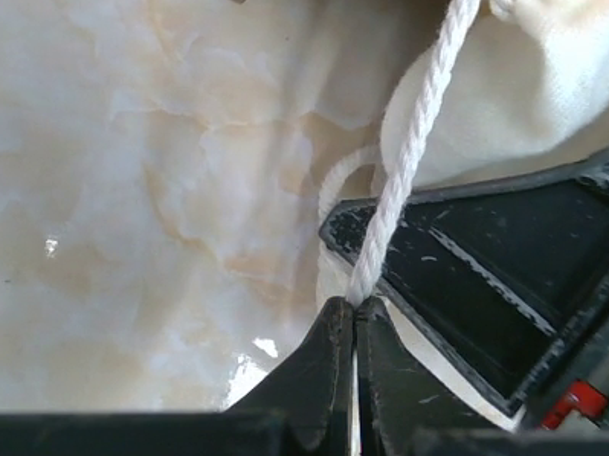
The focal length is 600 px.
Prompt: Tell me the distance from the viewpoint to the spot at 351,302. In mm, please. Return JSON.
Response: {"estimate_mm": 139}

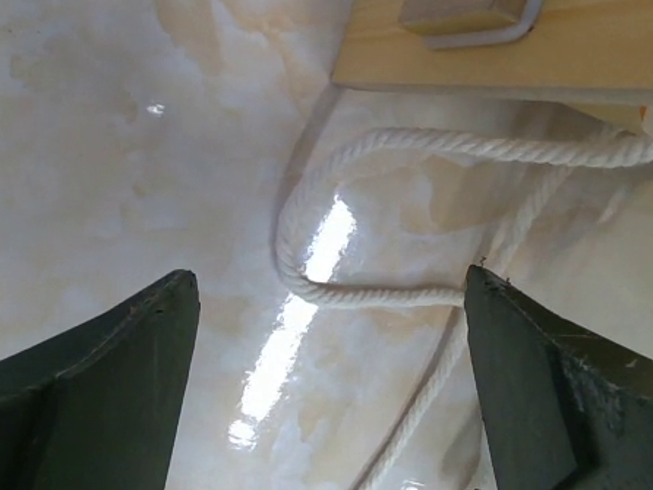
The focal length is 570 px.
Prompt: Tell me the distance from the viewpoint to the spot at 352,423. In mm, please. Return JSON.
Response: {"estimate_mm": 225}

